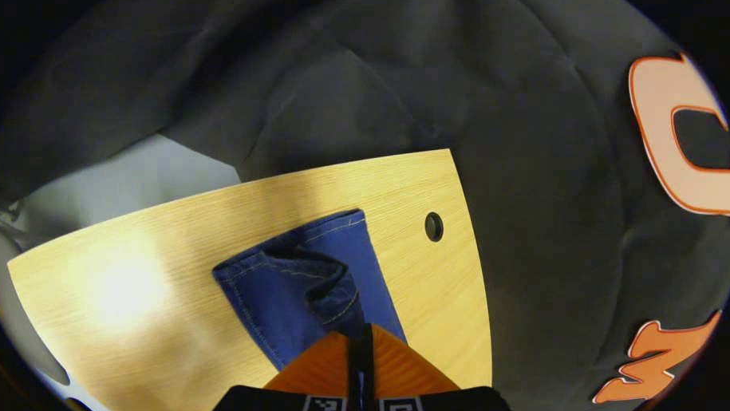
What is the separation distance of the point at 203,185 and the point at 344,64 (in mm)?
782

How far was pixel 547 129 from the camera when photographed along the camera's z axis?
0.344 metres

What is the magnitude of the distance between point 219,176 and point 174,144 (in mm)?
273

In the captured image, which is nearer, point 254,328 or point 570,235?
point 254,328

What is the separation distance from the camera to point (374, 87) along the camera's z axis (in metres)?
0.582

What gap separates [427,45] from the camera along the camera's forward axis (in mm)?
426

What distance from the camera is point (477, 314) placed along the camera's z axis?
0.567 meters

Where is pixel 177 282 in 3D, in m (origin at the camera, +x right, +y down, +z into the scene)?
(-0.189, 0.085, 0.195)

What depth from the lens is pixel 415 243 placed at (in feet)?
1.464

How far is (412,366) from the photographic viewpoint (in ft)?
0.280

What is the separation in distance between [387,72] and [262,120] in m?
0.479

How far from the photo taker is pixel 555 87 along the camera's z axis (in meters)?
0.295

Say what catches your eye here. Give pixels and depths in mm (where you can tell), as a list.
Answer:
- jeans (297,286)
- wooden table (154,302): 172 mm

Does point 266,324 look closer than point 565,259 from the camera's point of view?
Yes

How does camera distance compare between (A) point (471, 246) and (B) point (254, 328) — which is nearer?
(B) point (254, 328)

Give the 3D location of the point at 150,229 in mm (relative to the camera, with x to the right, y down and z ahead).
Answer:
(-214, 23, 188)

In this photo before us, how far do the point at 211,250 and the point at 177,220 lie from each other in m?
0.052

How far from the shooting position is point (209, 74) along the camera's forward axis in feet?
1.659
